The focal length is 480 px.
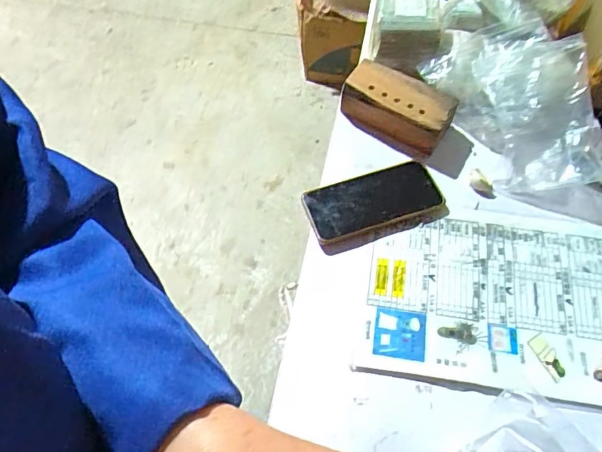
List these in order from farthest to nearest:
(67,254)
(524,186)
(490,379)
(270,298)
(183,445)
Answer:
(270,298)
(524,186)
(490,379)
(67,254)
(183,445)

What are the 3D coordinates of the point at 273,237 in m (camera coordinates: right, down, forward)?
(-0.084, 0.035, 1.435)

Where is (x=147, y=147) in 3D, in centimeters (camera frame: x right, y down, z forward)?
(-53.3, -27.1, 165.9)

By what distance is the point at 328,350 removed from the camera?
1.654ft

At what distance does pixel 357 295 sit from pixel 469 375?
13.9cm

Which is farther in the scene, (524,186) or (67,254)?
(524,186)

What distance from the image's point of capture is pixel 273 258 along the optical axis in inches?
54.23

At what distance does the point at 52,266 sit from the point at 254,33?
1704 mm

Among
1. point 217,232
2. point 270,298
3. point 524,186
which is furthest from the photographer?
point 217,232

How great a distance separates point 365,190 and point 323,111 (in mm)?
1080

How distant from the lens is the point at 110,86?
5.635ft

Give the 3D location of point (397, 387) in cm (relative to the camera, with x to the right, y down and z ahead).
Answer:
(9.7, 16.3, 48.3)

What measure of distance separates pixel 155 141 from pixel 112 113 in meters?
0.208

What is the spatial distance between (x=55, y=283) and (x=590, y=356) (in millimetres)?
497

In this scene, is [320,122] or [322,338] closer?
[322,338]

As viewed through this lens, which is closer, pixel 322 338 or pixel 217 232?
pixel 322 338

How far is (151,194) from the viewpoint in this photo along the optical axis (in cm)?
154.2

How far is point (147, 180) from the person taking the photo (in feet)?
5.140

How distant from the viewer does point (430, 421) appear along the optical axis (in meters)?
0.464

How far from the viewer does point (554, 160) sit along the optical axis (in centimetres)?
58.0

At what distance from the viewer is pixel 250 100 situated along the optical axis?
5.444 feet

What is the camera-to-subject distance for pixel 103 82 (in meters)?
1.722

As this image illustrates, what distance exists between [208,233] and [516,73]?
1.060 metres
